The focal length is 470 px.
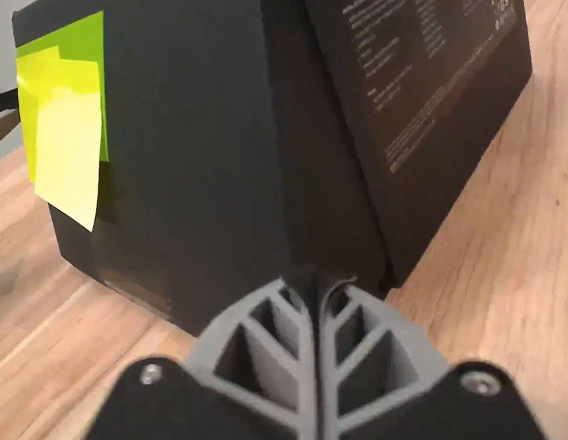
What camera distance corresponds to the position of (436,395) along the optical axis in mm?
72

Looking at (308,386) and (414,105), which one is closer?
(308,386)

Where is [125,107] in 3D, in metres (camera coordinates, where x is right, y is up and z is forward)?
(-0.063, 0.044, 0.183)

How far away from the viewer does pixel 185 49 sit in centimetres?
14.8

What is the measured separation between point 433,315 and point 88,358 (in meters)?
0.164

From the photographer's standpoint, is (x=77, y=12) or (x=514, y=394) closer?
(x=514, y=394)

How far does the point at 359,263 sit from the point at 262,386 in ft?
0.273

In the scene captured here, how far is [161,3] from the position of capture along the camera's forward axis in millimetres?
150

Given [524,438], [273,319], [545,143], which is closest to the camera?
[524,438]

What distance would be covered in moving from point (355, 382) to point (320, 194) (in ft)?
0.242

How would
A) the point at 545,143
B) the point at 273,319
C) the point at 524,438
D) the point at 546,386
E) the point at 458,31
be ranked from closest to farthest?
the point at 524,438, the point at 273,319, the point at 546,386, the point at 458,31, the point at 545,143

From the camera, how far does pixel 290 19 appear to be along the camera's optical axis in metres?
0.128

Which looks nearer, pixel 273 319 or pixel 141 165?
pixel 273 319

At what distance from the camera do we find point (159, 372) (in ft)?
0.267

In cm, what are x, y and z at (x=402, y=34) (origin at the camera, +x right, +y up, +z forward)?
(4.4, 7.0, 16.7)

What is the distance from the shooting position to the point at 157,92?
0.165 meters

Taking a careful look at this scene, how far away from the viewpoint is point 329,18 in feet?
0.449

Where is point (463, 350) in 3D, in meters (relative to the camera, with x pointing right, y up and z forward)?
(0.061, -0.045, 0.160)

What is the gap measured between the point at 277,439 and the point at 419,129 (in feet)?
0.473

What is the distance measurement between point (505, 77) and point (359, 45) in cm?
15.1

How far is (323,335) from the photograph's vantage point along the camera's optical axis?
0.311 feet

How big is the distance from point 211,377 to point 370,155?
0.103 metres

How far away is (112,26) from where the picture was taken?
0.176 m
